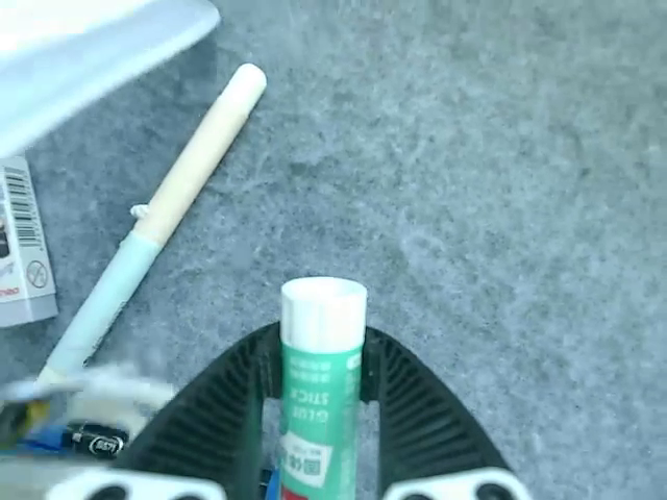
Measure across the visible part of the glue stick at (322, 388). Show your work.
Physical span ≈ 1.9 cm
Edge pixels: (282, 388), (360, 389)
Span in the image = sqrt((360 - 282)^2 + (389 - 388)^2) = 78 px
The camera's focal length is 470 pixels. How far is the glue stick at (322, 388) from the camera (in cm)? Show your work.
Depth = focal length * physical span / span in the image = 470 * 1.9 / 78 = 11.4 cm
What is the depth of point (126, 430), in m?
0.174
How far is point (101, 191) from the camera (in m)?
0.173
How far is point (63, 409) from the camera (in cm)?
17.4
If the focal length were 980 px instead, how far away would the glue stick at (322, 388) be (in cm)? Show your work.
Depth = focal length * physical span / span in the image = 980 * 1.9 / 78 = 23.9 cm
